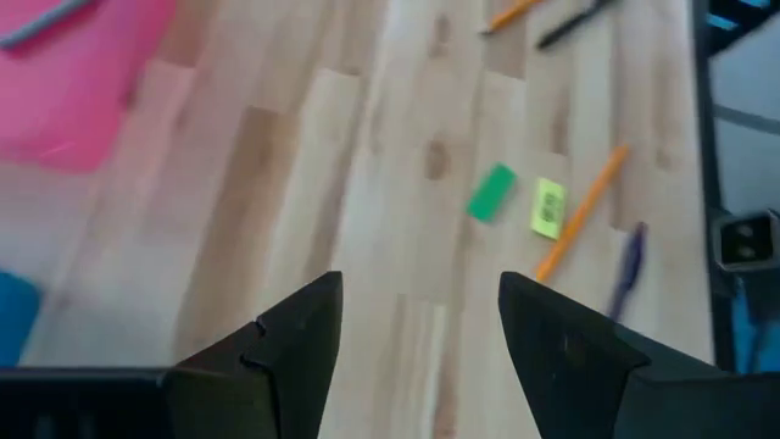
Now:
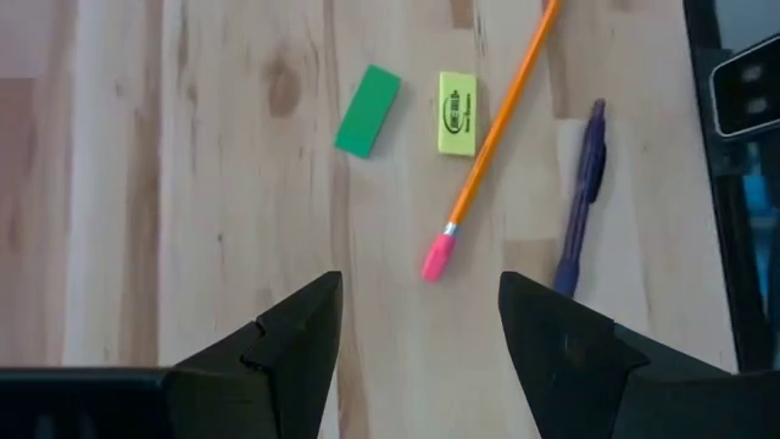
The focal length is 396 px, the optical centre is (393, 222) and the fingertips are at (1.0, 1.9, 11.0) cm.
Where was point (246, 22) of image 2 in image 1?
[422, 113]
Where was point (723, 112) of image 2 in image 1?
[724, 253]
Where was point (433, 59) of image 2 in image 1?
[538, 168]
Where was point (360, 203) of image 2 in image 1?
[477, 252]
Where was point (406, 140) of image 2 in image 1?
[513, 217]
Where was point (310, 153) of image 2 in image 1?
[447, 208]
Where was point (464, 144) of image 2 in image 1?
[551, 229]
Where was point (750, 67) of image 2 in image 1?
[743, 226]
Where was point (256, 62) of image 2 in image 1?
[423, 140]
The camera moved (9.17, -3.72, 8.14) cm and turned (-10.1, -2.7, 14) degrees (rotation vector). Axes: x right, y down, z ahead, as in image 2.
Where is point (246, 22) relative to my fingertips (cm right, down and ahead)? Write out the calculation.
Match in image 1: (422, 113)
Lens distortion: small
Without the rotation = (422, 113) rotated by (10.1, 2.7, -14) degrees = (405, 27)
Parallax in x = 405 - 246 = 159 px
Pixels from centre = 405 - 393 = 12 px
Depth = (focal length * move right - pixels from centre * move ahead) / parallax = (396 * 9.17 - 12 * 8.14) / 159 = (3631.32 - 97.68) / 159 = 3533.64 / 159 = 22.2 cm
Right of the camera ≈ -8.3 cm
Down from the camera ≈ -11.4 cm
From the fingertips = (right, down, depth) - fingertips = (-8.3, -11.4, 22.2) - (1.0, 1.9, 11.0) = (-9.3, -13.3, 11.2) cm
Would closing now pinch that exact spot? no
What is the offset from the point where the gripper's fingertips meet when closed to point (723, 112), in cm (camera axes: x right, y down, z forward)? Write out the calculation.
Match in image 1: (724, 253)
Lens distortion: small, but there's too little parallax to triangulate reliably
Depth ≈ 22.4 cm
Right of the camera ≈ 19.0 cm
Down from the camera ≈ -6.3 cm
From the fingertips = (right, down, depth) - fingertips = (19.0, -6.3, 22.4) - (1.0, 1.9, 11.0) = (18.0, -8.2, 11.4) cm
Would closing now pinch that exact spot? no
